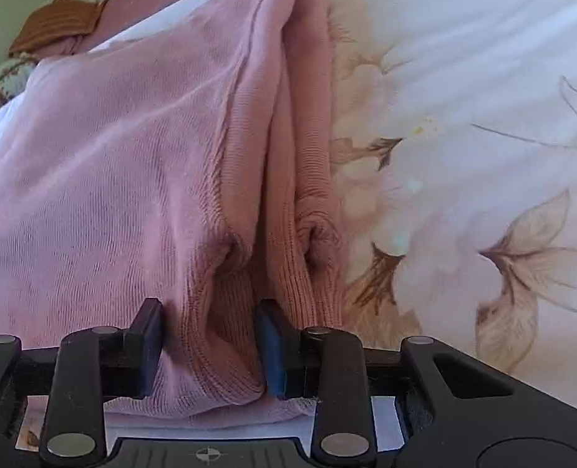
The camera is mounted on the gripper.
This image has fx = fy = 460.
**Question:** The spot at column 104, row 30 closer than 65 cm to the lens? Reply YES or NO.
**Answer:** NO

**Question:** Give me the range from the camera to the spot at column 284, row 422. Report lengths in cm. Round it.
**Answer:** 13 cm

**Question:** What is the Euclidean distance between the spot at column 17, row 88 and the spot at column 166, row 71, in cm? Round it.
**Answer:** 132 cm

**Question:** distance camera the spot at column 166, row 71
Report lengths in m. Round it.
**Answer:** 0.20 m

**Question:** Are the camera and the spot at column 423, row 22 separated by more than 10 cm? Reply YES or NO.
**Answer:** YES

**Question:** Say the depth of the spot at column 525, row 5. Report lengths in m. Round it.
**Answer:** 0.18 m

